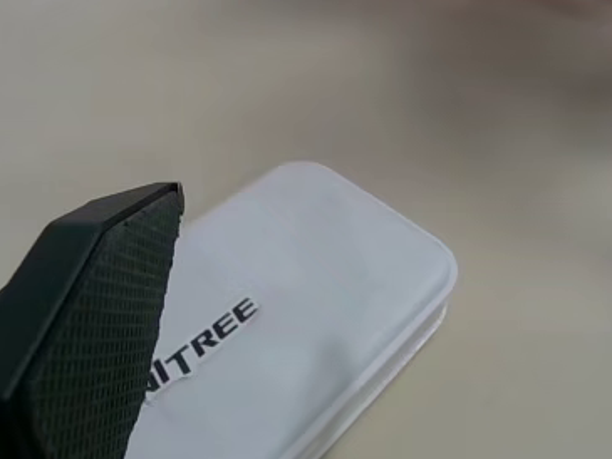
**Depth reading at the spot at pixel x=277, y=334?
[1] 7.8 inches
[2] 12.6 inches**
[1]

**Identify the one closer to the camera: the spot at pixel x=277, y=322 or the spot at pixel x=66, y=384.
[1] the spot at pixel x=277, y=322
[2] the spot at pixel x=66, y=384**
[2]

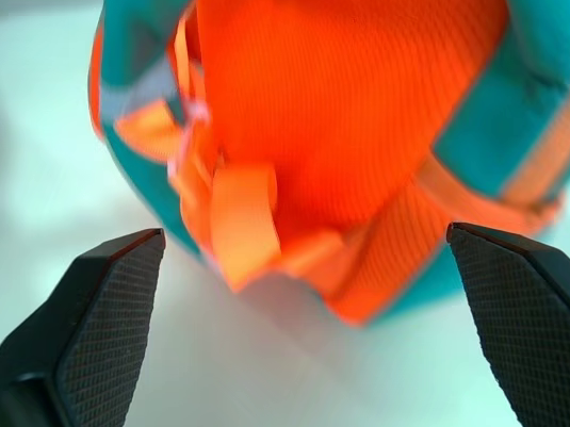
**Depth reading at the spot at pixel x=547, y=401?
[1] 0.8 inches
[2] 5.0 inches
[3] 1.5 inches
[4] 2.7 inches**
[4]

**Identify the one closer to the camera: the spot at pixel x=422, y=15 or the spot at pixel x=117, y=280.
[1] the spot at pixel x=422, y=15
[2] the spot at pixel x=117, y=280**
[2]

